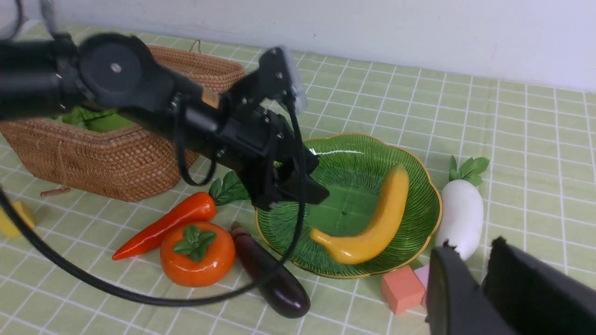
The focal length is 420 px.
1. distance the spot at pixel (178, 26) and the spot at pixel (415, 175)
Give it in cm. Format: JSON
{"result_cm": 65.6}
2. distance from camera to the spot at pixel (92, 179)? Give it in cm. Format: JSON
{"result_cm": 60.5}
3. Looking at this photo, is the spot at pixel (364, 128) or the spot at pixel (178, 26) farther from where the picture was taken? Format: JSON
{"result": "spot at pixel (178, 26)"}
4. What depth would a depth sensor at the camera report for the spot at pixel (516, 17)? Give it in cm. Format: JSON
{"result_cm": 69.7}
